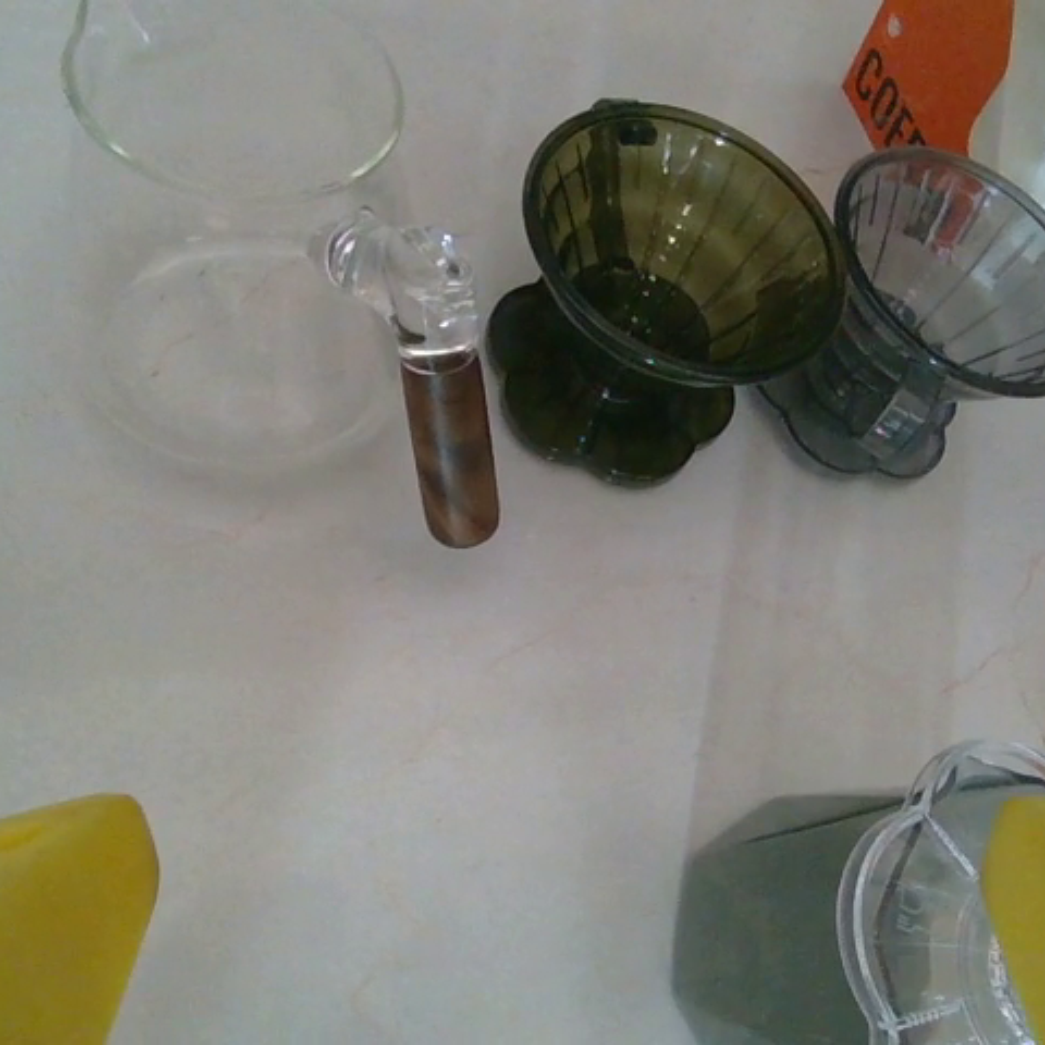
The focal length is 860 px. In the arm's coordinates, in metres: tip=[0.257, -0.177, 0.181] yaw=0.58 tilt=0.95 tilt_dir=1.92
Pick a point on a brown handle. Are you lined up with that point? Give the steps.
Brown handle: at (447, 401)
Going straight down, the gripper lands at: (389, 909)
Error right in the picture ≈ -0.005 m (measured parallel to the ground, though from here the point appears right of the landing spot)
Error up in the picture ≈ 0.113 m
Picture right, in the arm's axes = (cos(yaw), sin(yaw)) = (cos(0.58), sin(0.58)) = (0.836, 0.548)
Picture up, in the arm's axes = (-sin(yaw), cos(yaw)) = (-0.548, 0.836)
Move = error right * picture right + error up * picture up = -0.005 * (0.836, 0.548) + 0.113 * (-0.548, 0.836) = (-0.066, 0.092) m
Target = tip + move = (0.257, -0.177) + (-0.066, 0.092) = (0.191, -0.085) m
Length of the move = sqrt((-0.066)^2 + 0.092^2) = 0.113 m
Lined up (within 0.02 m)? 0.113 >= 0.02, so no
